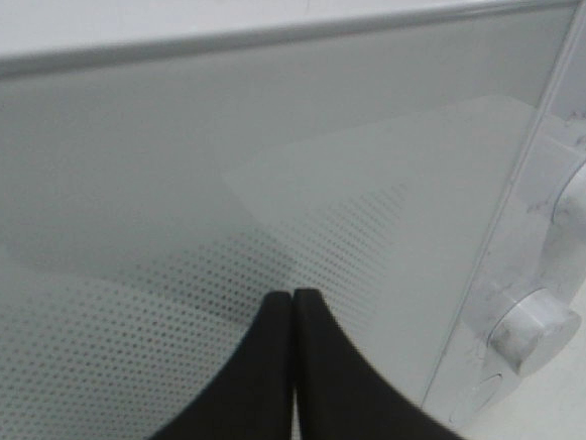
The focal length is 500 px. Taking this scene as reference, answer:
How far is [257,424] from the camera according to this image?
6.8 centimetres

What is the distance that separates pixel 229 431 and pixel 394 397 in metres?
0.025

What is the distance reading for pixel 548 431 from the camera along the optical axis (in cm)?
34.1

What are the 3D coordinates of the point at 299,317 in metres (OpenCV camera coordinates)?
(0.001, 0.020, 0.102)

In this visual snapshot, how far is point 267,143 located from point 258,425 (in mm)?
59

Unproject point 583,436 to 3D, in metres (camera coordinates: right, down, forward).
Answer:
(0.193, 0.144, 0.339)

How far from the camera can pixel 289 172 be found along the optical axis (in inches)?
4.56

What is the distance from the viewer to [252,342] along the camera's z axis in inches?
3.65

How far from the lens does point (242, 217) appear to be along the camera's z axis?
0.115 metres

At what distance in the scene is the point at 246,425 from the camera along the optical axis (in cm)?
6.8

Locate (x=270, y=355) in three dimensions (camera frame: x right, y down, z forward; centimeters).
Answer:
(-0.4, 2.4, 8.8)

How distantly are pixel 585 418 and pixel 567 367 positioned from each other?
1.51 inches

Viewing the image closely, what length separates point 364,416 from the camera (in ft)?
0.228

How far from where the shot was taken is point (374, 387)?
78mm

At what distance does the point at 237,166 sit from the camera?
107mm

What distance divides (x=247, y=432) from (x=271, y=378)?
1.5 centimetres
